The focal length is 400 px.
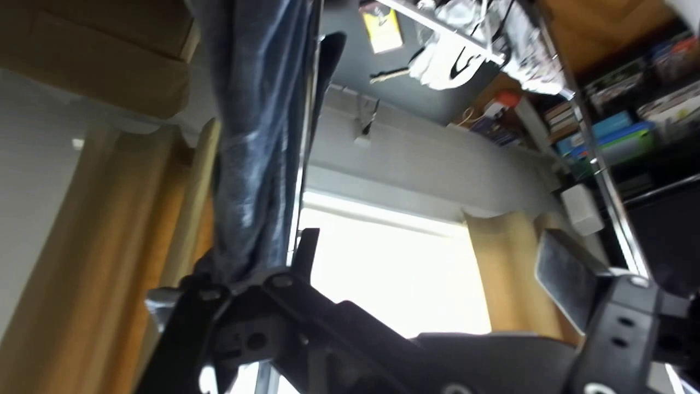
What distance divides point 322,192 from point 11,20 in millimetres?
1027

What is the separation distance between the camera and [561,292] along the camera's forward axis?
0.142 meters

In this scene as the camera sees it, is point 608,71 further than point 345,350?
Yes

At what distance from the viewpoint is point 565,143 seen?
1958mm

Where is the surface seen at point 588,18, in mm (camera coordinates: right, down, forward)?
(957, -729, 1630)

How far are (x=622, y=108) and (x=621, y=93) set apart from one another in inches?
2.90

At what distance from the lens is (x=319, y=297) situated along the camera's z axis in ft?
0.341

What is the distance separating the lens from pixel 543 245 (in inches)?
6.17

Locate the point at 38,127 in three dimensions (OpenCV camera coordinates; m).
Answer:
(-0.877, -0.199, 1.120)

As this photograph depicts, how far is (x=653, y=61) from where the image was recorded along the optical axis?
1.763 m

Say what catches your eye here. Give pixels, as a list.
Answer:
- robe (249, 136)

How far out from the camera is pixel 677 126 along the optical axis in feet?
5.910

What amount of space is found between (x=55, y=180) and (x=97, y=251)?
33.0cm

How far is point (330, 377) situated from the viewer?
0.099 m

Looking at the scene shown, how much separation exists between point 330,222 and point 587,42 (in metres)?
1.347

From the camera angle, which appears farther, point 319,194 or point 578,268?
point 319,194

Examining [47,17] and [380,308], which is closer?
[47,17]

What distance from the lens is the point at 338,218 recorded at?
1.630m
